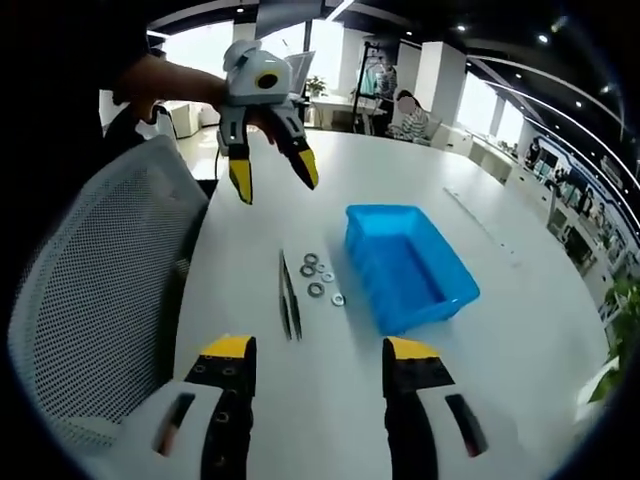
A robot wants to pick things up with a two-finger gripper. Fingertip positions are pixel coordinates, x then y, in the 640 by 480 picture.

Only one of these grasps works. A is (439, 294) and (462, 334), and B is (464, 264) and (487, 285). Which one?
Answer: A

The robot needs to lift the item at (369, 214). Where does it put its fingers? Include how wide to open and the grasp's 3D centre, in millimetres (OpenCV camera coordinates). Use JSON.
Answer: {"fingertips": [[351, 295], [393, 285]], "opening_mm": 52, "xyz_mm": [55, 49, 217]}

